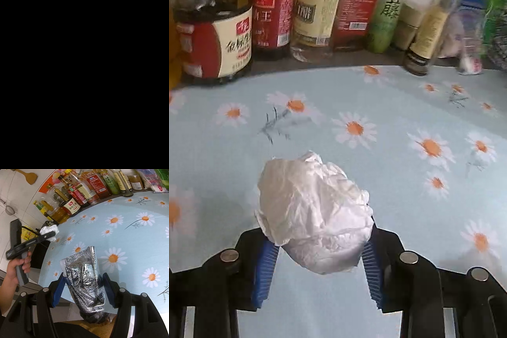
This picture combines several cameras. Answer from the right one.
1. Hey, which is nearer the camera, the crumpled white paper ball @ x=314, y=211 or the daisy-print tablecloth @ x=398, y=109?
the crumpled white paper ball
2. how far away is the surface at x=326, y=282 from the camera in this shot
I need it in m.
0.183 meters
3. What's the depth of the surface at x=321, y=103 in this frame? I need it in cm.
29.0 centimeters
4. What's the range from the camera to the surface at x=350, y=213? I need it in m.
0.088 meters
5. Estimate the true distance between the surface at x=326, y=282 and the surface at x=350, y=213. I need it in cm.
12.4 centimeters
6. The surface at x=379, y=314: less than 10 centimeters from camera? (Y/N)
N
